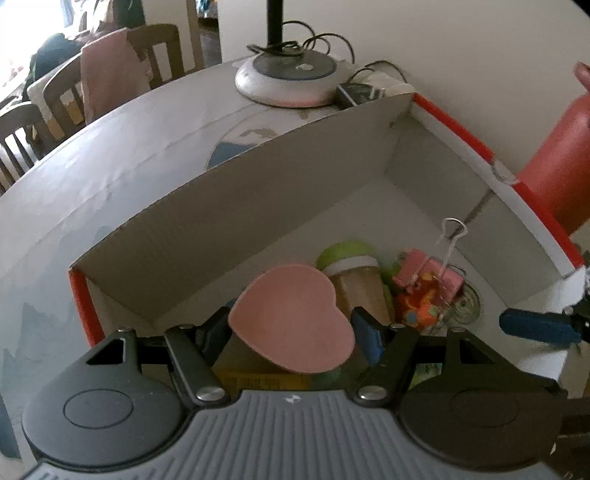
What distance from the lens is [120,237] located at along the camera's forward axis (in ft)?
0.40

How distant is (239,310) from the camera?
0.14 m

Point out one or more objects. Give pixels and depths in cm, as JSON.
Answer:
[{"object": "bench", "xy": [92, 174], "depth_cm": 27.8}, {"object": "pink heart dish", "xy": [293, 318], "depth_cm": 14.3}, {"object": "cardboard box", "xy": [229, 207], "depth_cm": 16.7}]

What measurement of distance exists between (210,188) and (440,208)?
212 mm

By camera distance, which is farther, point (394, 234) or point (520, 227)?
point (394, 234)

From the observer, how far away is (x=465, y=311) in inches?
7.86

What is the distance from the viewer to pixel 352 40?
0.46m

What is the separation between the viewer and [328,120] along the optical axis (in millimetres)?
166

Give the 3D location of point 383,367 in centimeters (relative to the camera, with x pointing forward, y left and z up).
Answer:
(7.0, -2.6, -3.5)

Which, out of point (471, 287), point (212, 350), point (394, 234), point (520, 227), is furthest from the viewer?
point (394, 234)

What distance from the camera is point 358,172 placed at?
0.24m

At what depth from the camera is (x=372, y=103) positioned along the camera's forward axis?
0.18m

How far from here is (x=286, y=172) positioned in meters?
0.18

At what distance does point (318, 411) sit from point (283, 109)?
1.194 feet

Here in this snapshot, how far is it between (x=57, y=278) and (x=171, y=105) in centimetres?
28.4

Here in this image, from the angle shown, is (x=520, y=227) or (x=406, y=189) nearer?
(x=520, y=227)

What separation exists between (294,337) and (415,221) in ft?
0.62

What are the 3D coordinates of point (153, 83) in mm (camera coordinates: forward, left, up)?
(715, 459, 533)
